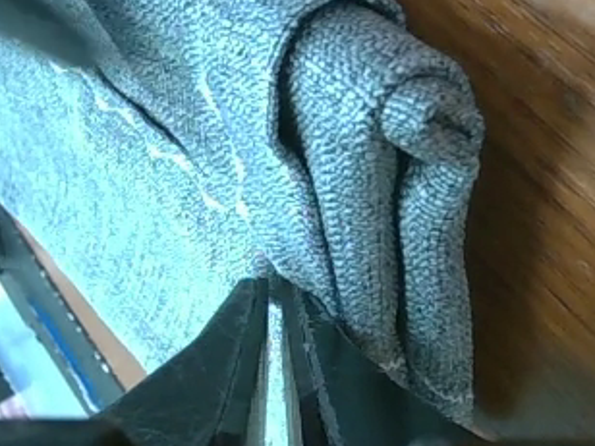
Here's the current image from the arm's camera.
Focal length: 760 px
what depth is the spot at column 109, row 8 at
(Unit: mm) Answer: about 134 mm
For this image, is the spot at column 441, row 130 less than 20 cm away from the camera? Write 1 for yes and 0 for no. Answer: 1
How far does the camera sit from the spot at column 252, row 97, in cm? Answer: about 10.6 cm
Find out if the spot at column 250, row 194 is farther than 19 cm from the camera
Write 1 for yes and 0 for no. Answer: 0
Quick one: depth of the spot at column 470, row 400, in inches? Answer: about 4.8 in
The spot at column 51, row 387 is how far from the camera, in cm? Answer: about 58.1 cm
